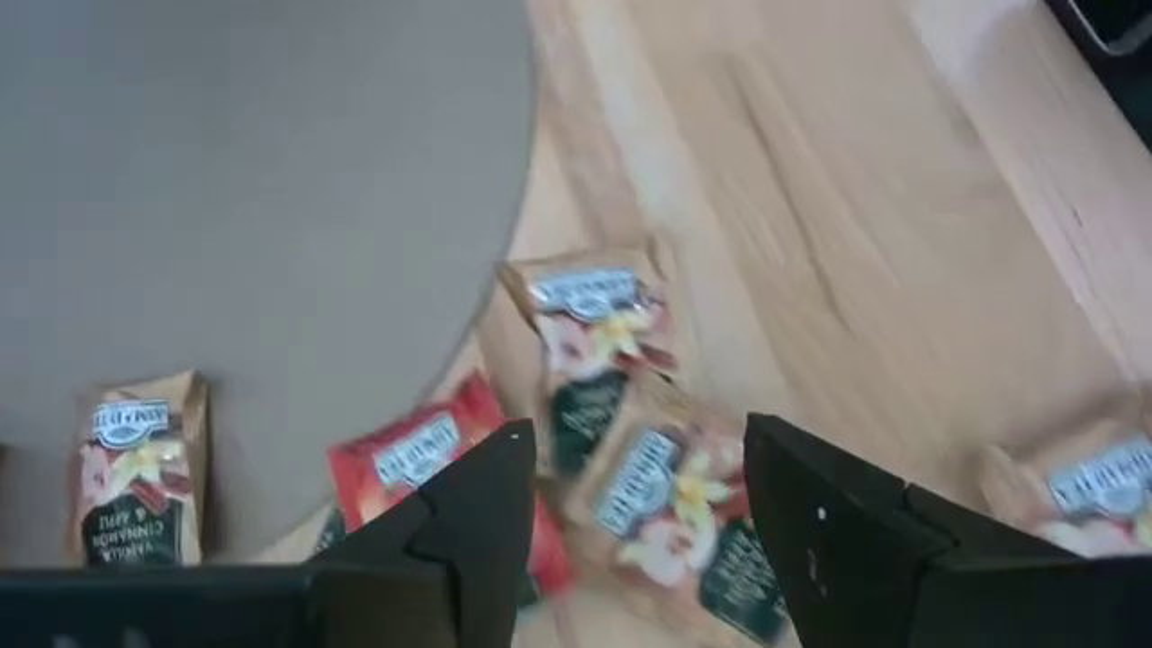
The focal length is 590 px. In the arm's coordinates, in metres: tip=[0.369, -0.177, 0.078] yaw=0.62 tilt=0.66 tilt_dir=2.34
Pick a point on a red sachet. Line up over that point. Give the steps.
Red sachet: pixel (418, 463)
Going straight down, the gripper lands at: (642, 462)
Error right in the picture ≈ -0.070 m
Error up in the picture ≈ 0.000 m
Picture right, in the arm's axes = (cos(yaw), sin(yaw)) = (cos(0.62), sin(0.62)) = (0.814, 0.581)
Picture up, in the arm's axes = (-sin(yaw), cos(yaw)) = (-0.581, 0.814)
Move = error right * picture right + error up * picture up = -0.070 * (0.814, 0.581) + 0.000 * (-0.581, 0.814) = (-0.057, -0.041) m
Goal = tip + move = (0.369, -0.177) + (-0.057, -0.041) = (0.312, -0.218) m
Length of the move = sqrt((-0.057)^2 + (-0.041)^2) = 0.070 m
Lined up to begin with (within 0.02 m)? 0.070 >= 0.02, so no
